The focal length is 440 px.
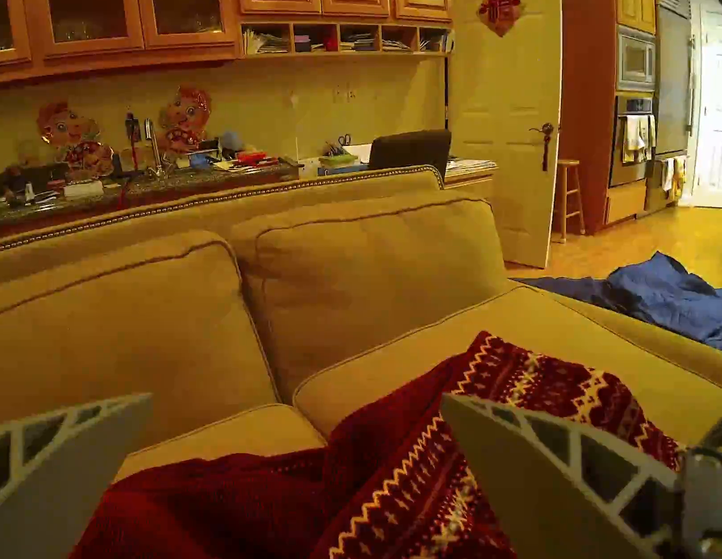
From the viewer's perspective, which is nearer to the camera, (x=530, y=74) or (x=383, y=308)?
(x=383, y=308)

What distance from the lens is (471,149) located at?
299.1cm

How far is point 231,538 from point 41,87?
210.1 cm

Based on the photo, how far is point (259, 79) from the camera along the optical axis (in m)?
2.181

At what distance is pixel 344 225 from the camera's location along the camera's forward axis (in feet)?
2.774

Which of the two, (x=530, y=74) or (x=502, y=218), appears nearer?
(x=530, y=74)

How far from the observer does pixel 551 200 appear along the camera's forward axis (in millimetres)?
2763

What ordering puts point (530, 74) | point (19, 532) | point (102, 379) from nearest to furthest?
point (19, 532)
point (102, 379)
point (530, 74)

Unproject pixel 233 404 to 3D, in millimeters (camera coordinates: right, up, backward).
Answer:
(-191, -194, -641)

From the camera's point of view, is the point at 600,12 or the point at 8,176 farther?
the point at 600,12

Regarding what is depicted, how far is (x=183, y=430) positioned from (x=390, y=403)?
13.29 inches

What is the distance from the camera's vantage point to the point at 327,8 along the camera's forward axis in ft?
6.600

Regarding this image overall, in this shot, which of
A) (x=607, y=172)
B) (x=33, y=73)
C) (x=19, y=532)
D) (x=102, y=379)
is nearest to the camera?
(x=19, y=532)

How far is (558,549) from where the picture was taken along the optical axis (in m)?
0.071

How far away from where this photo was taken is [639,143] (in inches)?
138.77

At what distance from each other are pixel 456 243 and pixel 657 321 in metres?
1.737

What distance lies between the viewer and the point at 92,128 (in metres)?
1.793

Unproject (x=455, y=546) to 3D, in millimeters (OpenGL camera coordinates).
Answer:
(84, -224, -354)

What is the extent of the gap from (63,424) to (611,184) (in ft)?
13.089

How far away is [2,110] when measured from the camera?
5.064ft

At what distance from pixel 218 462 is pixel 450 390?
277 millimetres

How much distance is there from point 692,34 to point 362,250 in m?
5.007

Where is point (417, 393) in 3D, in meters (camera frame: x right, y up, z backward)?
(0.064, -0.124, -0.475)
